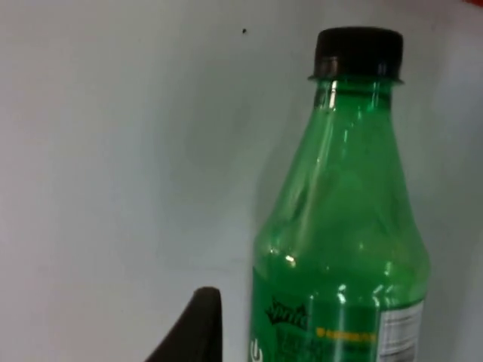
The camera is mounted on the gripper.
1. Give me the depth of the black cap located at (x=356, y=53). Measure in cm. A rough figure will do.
16
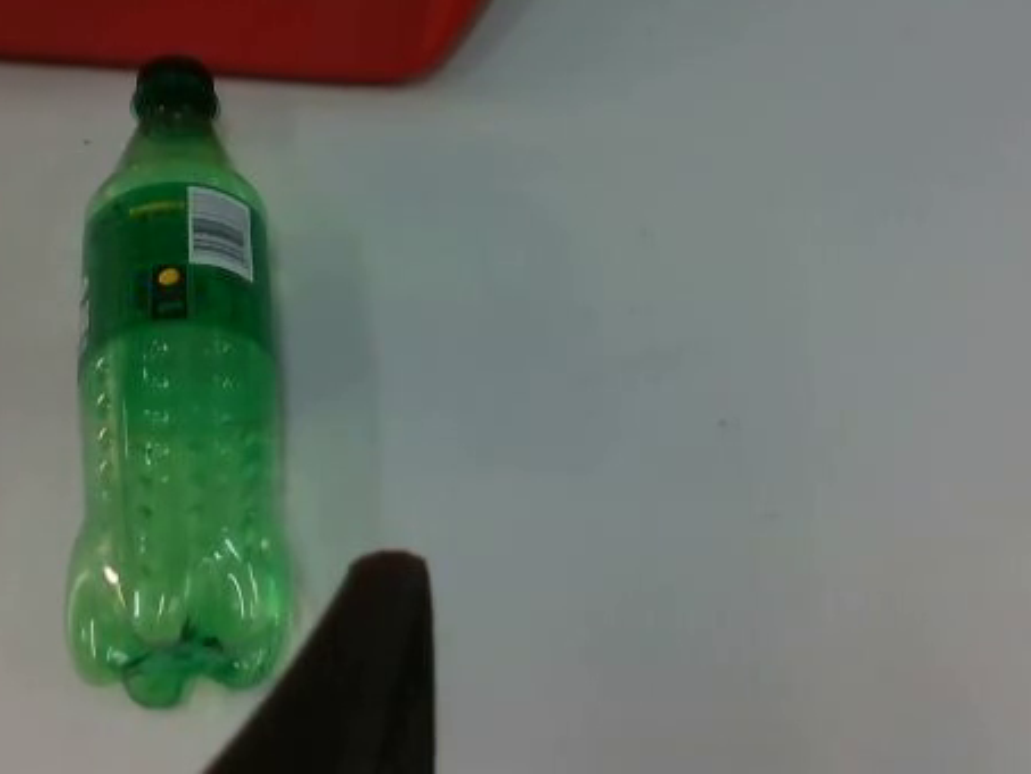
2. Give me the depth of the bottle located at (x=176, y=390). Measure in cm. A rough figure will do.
41
